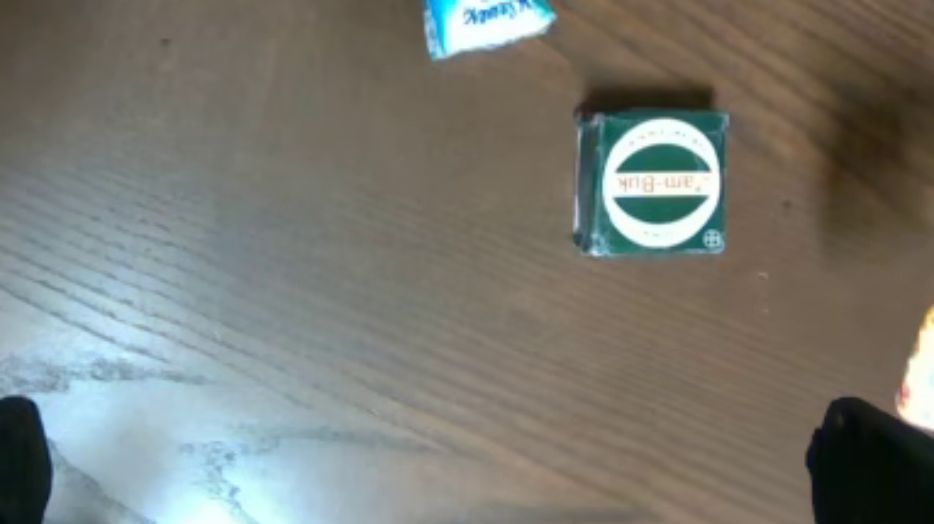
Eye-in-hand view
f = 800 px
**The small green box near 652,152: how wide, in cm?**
6.6

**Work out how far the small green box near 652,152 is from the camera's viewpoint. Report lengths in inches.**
13.5

